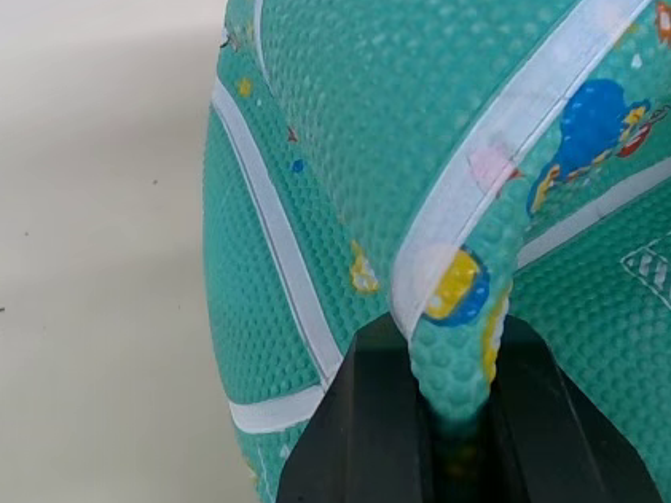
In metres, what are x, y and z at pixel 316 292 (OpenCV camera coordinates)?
(-0.003, 0.007, 0.111)

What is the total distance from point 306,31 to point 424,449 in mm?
65

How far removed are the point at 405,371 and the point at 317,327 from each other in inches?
1.63

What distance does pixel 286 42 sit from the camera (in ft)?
0.335

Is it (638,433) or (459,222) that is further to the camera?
(638,433)

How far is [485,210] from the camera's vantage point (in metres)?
0.065

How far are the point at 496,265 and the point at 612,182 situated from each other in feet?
0.250

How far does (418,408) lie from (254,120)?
92 millimetres

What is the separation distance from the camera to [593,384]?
0.096 meters

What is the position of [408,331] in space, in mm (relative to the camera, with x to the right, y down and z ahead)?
(8, 9, 68)

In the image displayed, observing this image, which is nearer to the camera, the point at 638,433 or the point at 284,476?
the point at 284,476

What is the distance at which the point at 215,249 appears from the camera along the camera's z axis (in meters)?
0.145

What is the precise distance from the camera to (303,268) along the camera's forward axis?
0.115 meters

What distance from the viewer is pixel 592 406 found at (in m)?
0.066

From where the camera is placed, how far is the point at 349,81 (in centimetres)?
8.4

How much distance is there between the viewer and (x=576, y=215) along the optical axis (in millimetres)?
120

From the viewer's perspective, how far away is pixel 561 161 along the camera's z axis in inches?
2.65

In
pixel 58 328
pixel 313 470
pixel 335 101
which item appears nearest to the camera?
pixel 313 470

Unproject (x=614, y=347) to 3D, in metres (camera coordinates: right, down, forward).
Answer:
(0.045, 0.016, 0.099)

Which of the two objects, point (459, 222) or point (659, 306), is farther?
point (659, 306)

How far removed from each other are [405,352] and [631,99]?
0.129 feet

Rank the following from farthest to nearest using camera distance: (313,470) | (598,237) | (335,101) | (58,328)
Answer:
(58,328)
(598,237)
(335,101)
(313,470)

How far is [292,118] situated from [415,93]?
3.3cm
